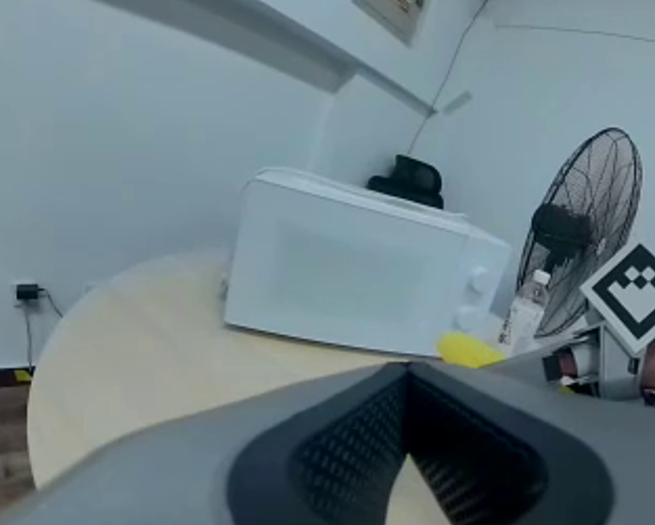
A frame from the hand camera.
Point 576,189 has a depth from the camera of 86.2 centimeters.
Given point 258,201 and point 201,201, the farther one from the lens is point 201,201.
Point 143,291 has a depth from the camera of 57.9 centimeters.
